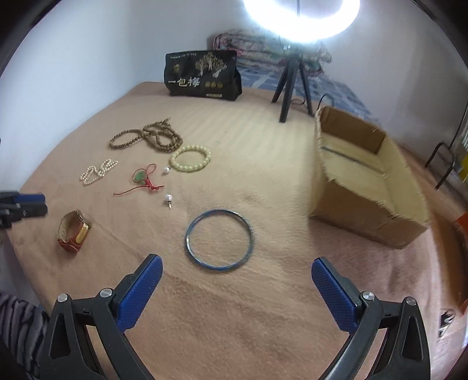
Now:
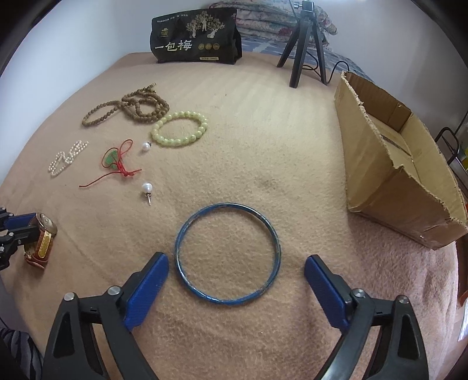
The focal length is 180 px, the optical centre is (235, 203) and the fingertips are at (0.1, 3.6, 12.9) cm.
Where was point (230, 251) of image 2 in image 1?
[221, 238]
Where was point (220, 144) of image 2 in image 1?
[219, 171]
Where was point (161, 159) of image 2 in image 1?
[178, 179]
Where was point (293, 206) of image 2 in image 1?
[266, 212]
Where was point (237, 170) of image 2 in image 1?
[229, 189]
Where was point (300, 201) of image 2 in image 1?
[271, 209]
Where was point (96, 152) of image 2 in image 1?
[125, 170]
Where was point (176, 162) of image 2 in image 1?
[189, 182]
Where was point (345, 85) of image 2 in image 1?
[317, 121]
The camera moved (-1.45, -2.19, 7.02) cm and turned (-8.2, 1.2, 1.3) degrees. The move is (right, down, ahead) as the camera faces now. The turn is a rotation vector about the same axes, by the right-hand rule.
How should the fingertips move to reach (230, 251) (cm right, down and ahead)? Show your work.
Match in image 1: (221, 238)
Lens distortion: small
With the camera's turn undone = (221, 238) rotated by (8.2, -1.2, -1.3) degrees = (218, 212)
Shift in y = 212 - 251 = -39 px
Pixels from centre = 212 - 203 = 9 px
Depth = (focal length · move down - pixels from centre · move ahead) / shift = (180 · (-2.19) - 9 · 7.02) / (-39) = (-394.2 - 63.18) / (-39) = -457.38 / (-39) = 11.7 cm
Right of the camera = (x - centre x) · depth / focal length = (230 - 235) · 11.7 / 180 = -0.3 cm
Down from the camera = (y - centre y) · depth / focal length = (251 - 203) · 11.7 / 180 = 3.1 cm
From the fingertips = (right, down, depth) - fingertips = (-0.3, 3.1, 11.7) - (0.1, 3.6, 12.9) = (-0.4, -0.5, -1.2) cm
Between the fingers? yes
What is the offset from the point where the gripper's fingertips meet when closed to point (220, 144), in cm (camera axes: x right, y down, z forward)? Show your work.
Match in image 1: (219, 171)
Lens distortion: small
With the camera's turn undone = (219, 171) rotated by (8.2, -1.2, -1.3) degrees = (213, 144)
Shift in x = 213 - 220 = -7 px, too small to triangulate
Depth ≈ 16.5 cm
Right of the camera ≈ -1.5 cm
Down from the camera ≈ -5.6 cm
From the fingertips = (right, down, depth) - fingertips = (-1.5, -5.6, 16.5) - (0.1, 3.6, 12.9) = (-1.6, -9.2, 3.6) cm
Between the fingers? no
